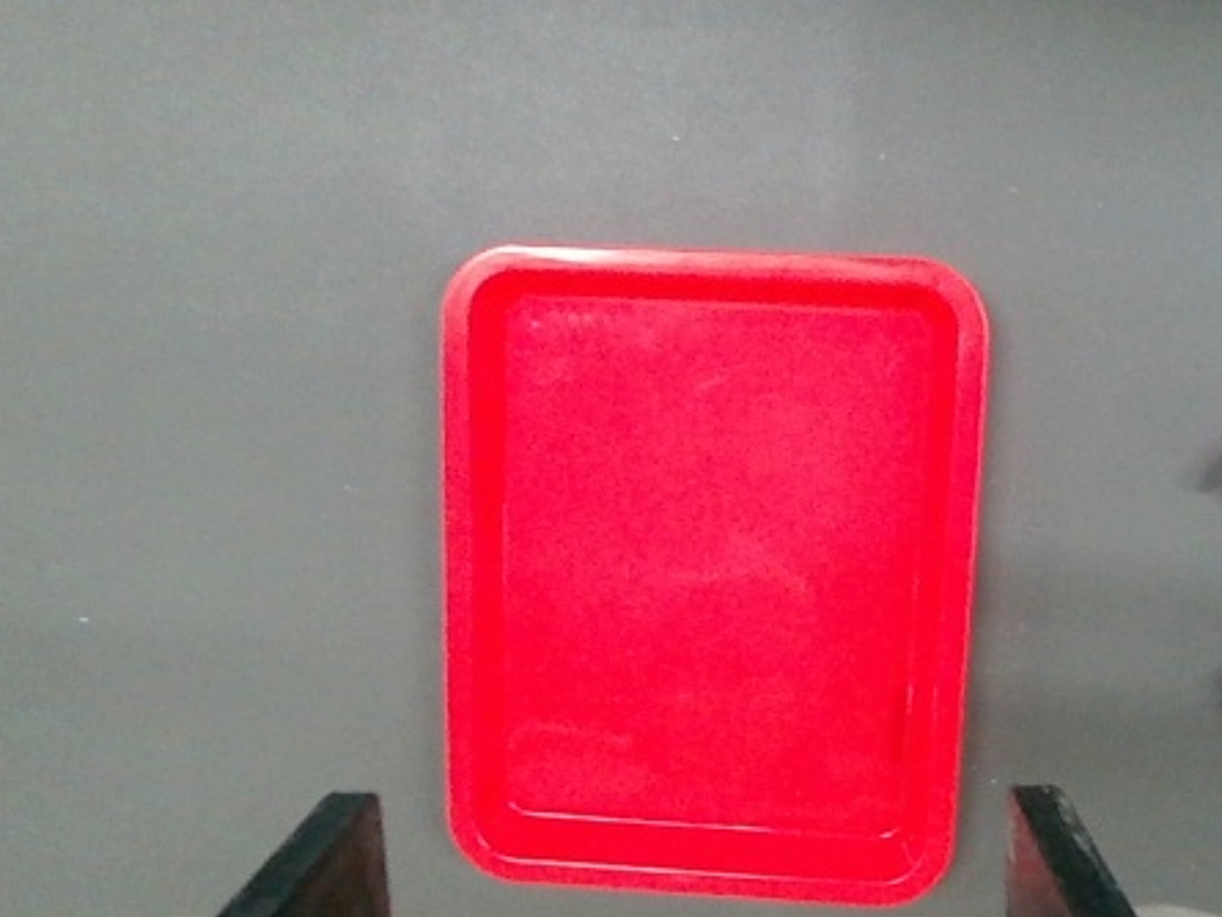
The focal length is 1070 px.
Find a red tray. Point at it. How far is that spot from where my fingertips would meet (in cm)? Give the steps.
Where the fingertips would meet: at (699, 858), depth ≈ 16.4 cm
Red tray: at (712, 451), depth ≈ 55.1 cm
Forward = object depth − fingertip depth = 55.1 − 16.4 = 38.7 cm
Right of the fingertips ≈ -1.7 cm
Down from the fingertips ≈ -6.5 cm
Total distance = √(forward² + right² + down²) = √(38.7² + (-1.7)² + (-6.5)²) = 39.3 cm
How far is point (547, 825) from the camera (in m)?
0.58
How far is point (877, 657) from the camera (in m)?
0.56
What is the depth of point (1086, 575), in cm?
54.9
